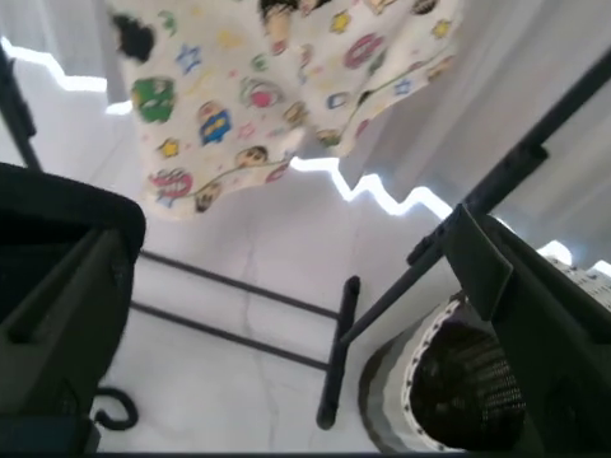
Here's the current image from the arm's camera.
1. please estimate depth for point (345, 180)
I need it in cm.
Roughly 132.9 centimetres.
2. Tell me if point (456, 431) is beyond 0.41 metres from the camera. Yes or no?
Yes.
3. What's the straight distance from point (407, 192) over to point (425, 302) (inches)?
About 13.7 inches, straight-line.
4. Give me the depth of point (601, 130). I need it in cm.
Looks like 105.9 centimetres.
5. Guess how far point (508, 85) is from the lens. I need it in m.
Around 1.025 metres.
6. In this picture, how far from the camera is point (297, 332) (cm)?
107.7 centimetres or so.
